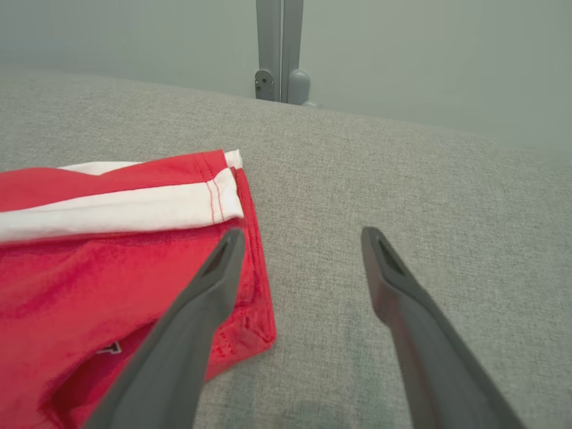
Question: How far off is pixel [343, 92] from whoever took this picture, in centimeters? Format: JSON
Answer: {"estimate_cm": 51.1}

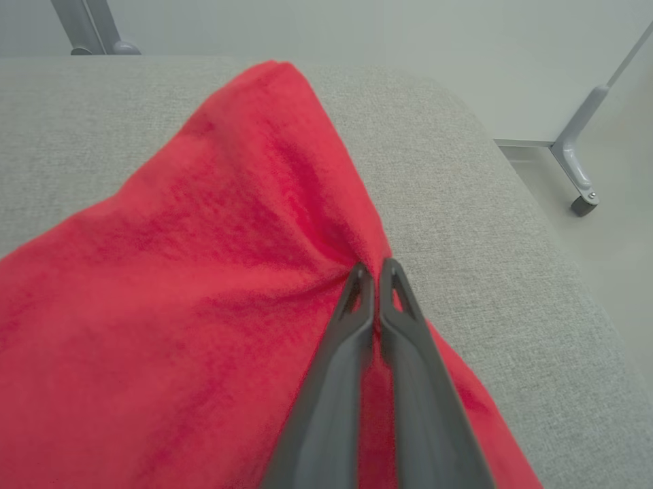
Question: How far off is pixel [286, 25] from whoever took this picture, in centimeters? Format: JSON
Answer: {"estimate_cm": 53.4}

